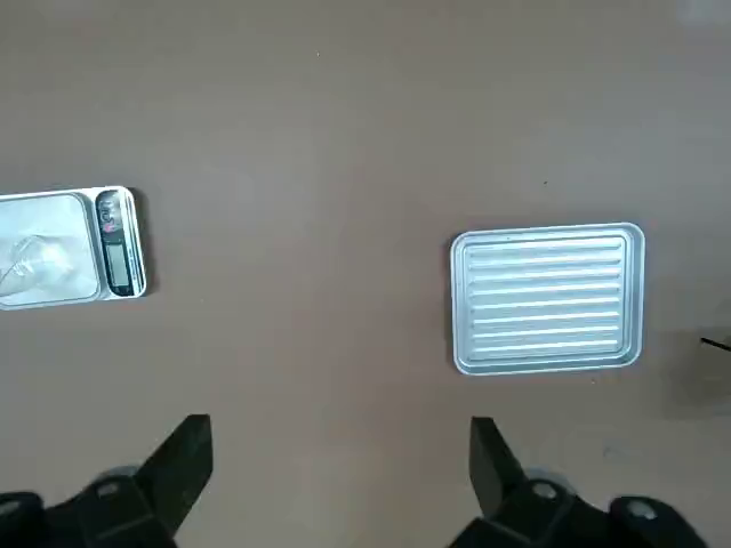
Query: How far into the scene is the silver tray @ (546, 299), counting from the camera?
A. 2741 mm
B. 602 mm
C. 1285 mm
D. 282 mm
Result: B. 602 mm
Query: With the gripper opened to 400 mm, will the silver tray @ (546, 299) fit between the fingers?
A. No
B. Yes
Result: B. Yes
